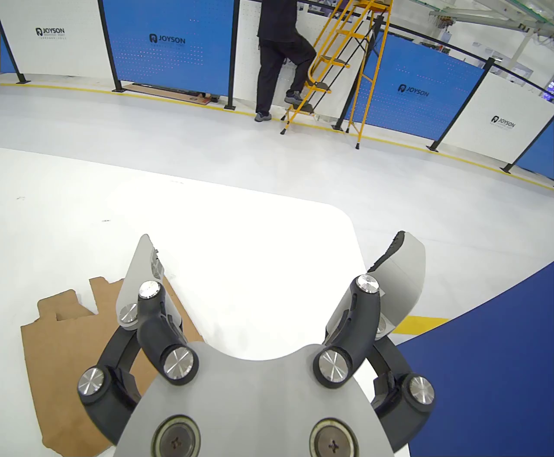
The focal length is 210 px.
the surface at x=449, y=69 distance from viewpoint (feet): 6.7
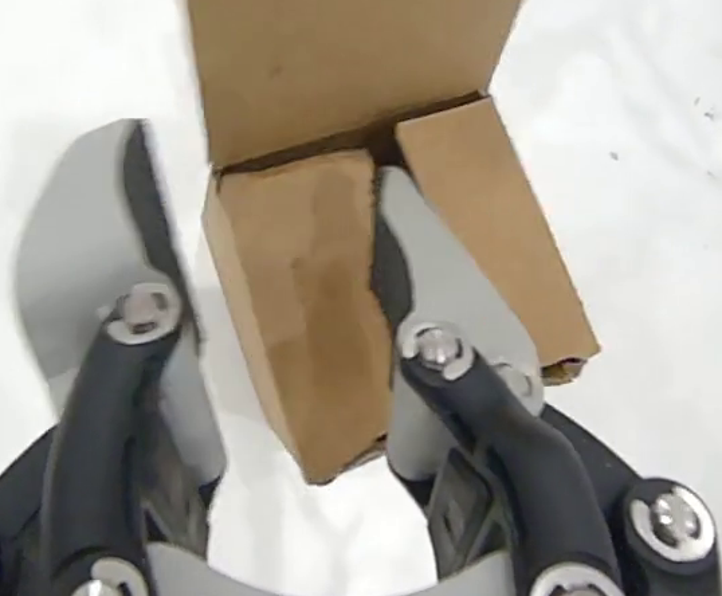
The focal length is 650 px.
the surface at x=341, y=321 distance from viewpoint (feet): 0.5
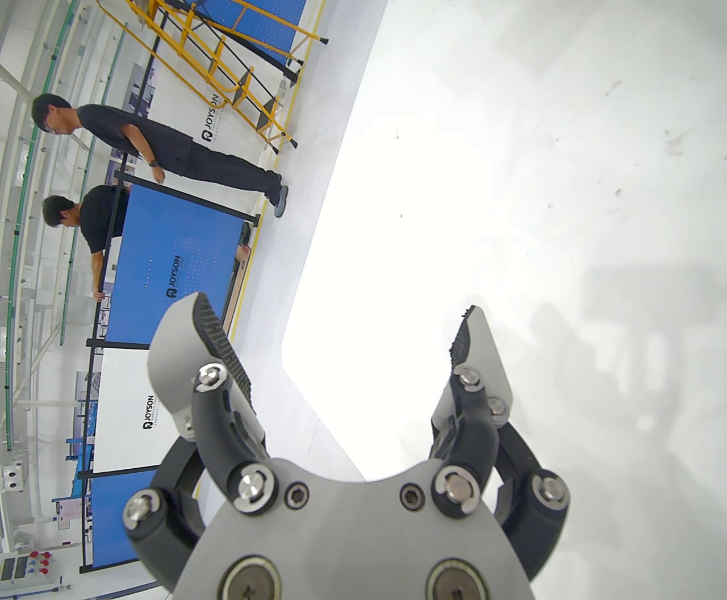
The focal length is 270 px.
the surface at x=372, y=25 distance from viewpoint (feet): 5.4
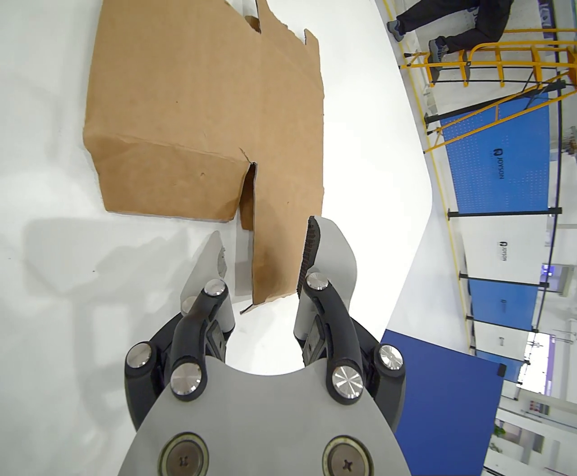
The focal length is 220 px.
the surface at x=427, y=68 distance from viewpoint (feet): 5.4
